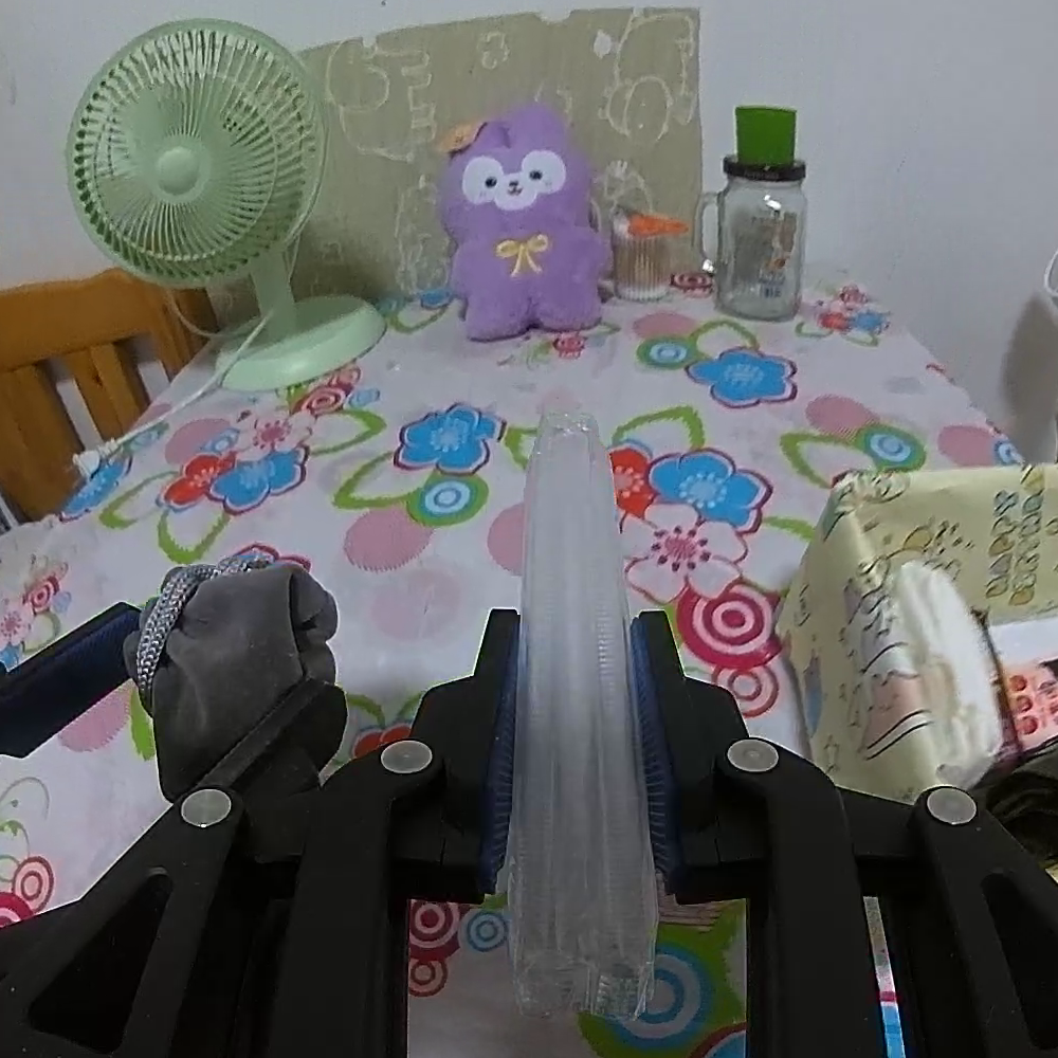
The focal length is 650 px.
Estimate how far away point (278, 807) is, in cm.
7.0
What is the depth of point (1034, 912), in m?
0.044
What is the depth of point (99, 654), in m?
0.122
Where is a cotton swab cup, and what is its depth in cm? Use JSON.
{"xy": [642, 262], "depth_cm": 58.3}
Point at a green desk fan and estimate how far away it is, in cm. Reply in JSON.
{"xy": [198, 165], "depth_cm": 36.8}
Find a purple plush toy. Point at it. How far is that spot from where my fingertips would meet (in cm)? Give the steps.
Where the fingertips would meet: at (580, 648), depth ≈ 12.9 cm
Purple plush toy: at (522, 219), depth ≈ 52.1 cm
Forward = object depth - fingertip depth = 52.1 - 12.9 = 39.2 cm
Right of the fingertips ≈ -4.5 cm
Down from the fingertips ≈ -24.6 cm
Straight-line distance = √(forward² + right² + down²) = √(39.2² + (-4.5)² + (-24.6)²) = 46.5 cm
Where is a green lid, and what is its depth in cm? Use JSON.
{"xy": [767, 134], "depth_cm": 46.6}
